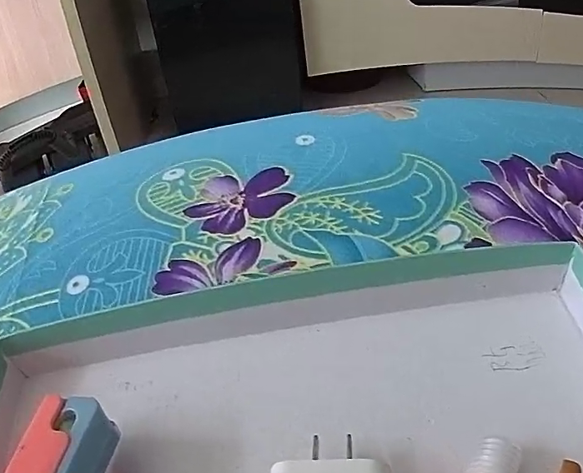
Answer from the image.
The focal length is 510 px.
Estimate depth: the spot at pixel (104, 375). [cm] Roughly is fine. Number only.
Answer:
23
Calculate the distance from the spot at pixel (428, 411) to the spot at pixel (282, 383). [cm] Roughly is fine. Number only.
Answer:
6
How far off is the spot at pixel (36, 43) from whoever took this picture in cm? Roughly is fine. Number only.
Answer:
121
